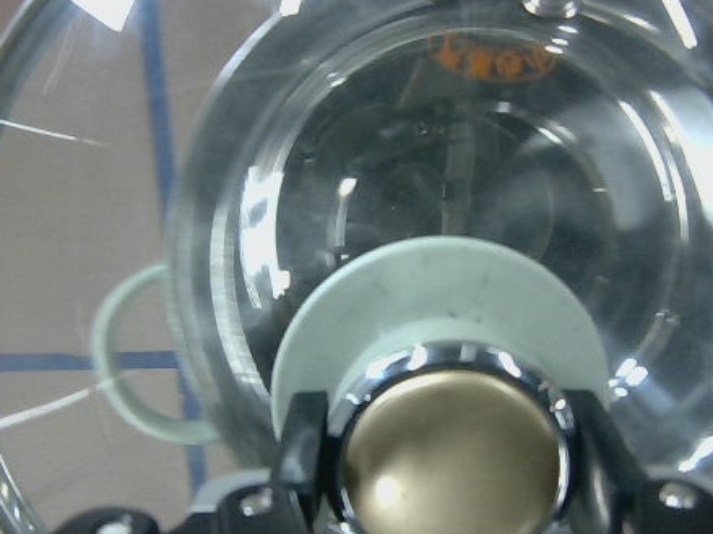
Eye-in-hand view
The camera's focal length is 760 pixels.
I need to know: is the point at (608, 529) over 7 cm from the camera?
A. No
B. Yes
B. Yes
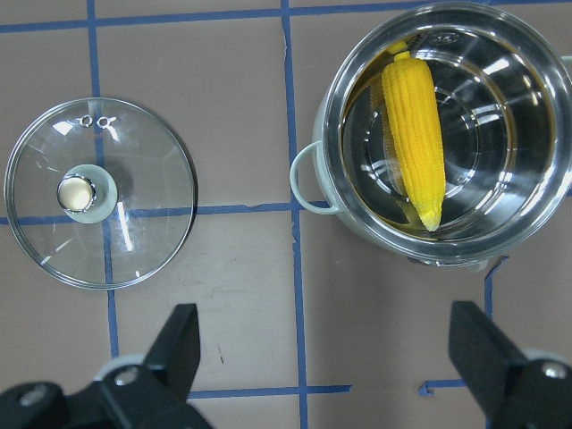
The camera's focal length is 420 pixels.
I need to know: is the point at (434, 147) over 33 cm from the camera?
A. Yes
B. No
A. Yes
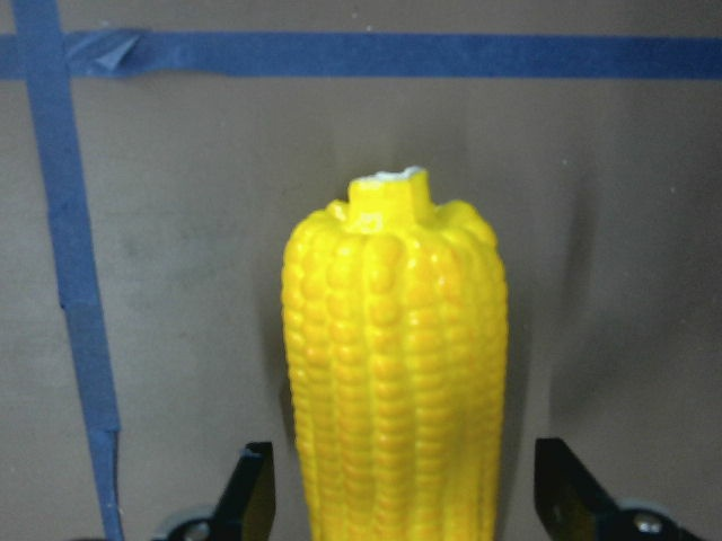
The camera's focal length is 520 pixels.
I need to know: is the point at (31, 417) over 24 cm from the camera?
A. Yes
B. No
B. No
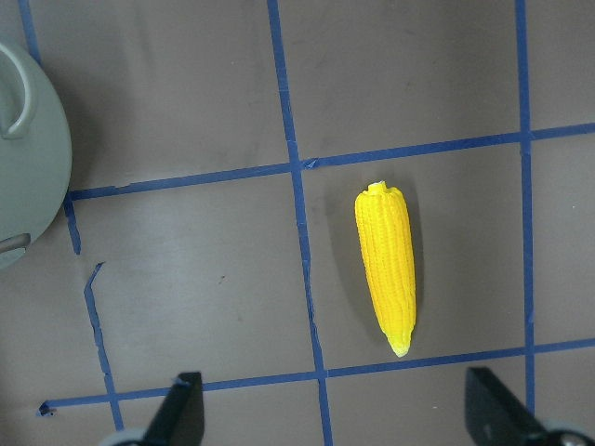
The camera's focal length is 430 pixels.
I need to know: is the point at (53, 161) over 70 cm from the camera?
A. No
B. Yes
A. No
